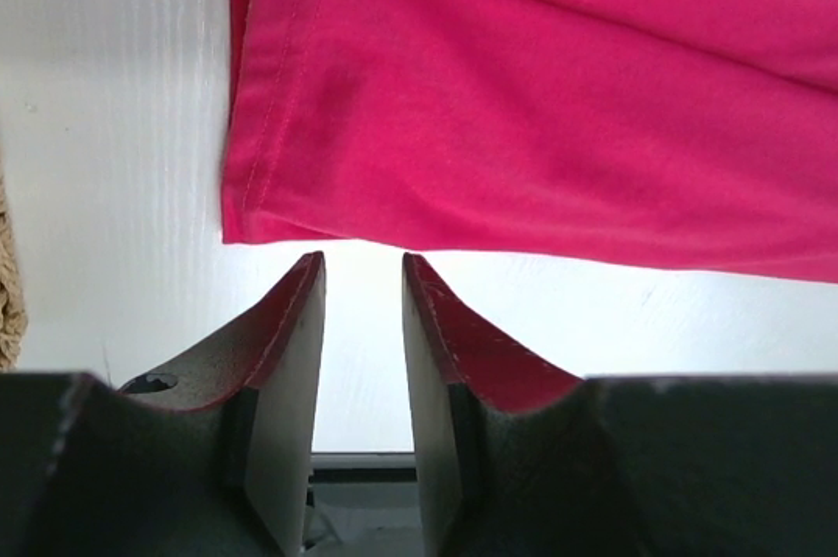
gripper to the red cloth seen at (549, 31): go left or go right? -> Right.
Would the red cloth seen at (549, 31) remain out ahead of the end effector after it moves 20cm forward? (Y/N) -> N.
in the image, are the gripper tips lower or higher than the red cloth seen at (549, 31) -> Lower.
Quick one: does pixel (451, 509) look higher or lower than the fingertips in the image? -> Lower.
